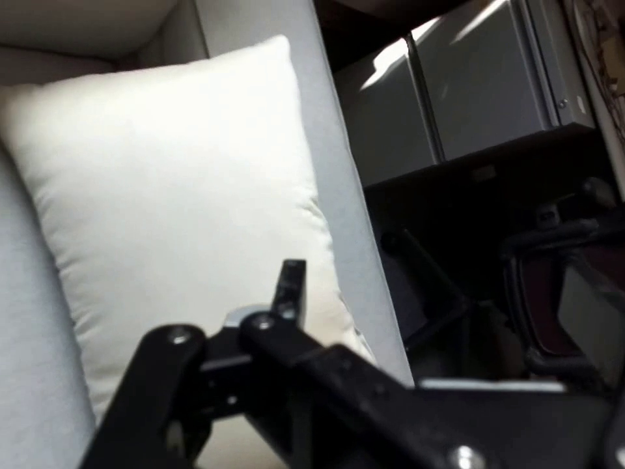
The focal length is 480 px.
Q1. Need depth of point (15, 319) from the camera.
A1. 437 mm

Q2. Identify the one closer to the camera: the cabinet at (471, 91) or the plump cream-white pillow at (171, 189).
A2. the plump cream-white pillow

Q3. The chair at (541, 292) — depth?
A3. 1429 mm

